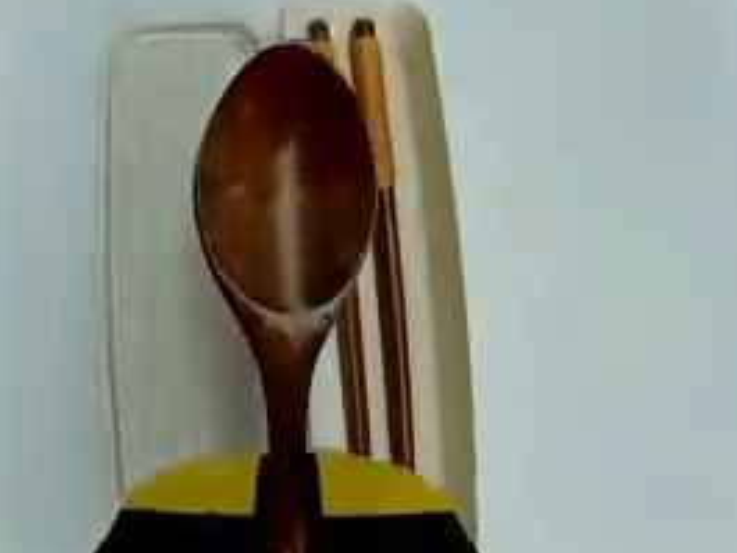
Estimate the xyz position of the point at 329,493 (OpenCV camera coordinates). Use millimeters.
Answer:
(-5, 37, 95)

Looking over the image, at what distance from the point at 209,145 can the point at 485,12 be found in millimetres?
150

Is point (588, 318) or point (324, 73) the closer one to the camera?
point (324, 73)

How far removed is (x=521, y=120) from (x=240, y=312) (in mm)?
144

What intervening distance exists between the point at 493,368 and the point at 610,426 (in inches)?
2.34

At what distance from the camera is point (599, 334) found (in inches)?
8.47

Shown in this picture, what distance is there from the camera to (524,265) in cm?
20.9

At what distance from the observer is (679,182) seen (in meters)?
0.236

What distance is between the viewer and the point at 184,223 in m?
0.179

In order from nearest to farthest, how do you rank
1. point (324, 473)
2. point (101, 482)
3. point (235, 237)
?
point (324, 473), point (235, 237), point (101, 482)

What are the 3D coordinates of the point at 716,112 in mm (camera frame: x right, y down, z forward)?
(178, -73, 251)

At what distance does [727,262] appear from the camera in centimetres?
24.0

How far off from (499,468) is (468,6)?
0.577 ft

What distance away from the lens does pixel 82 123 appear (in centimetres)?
17.3

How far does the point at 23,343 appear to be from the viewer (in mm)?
161

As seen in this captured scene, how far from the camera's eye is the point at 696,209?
237 millimetres

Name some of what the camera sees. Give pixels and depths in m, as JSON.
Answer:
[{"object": "dark wooden spoon", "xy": [287, 195], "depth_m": 0.122}, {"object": "light wooden cutlery case", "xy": [159, 293], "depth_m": 0.175}]

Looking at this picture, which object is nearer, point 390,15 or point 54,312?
point 54,312
